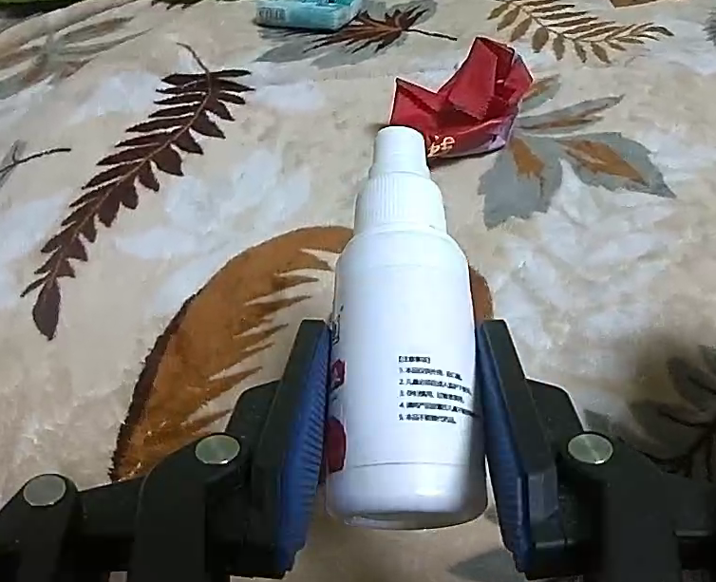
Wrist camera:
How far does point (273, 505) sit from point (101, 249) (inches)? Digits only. 7.8
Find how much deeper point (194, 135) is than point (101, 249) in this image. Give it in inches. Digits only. 2.8
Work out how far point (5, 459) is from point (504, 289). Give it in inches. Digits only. 7.7
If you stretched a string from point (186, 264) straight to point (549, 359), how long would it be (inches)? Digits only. 5.9
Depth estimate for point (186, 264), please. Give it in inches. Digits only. 9.4
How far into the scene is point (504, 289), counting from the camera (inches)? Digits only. 8.8
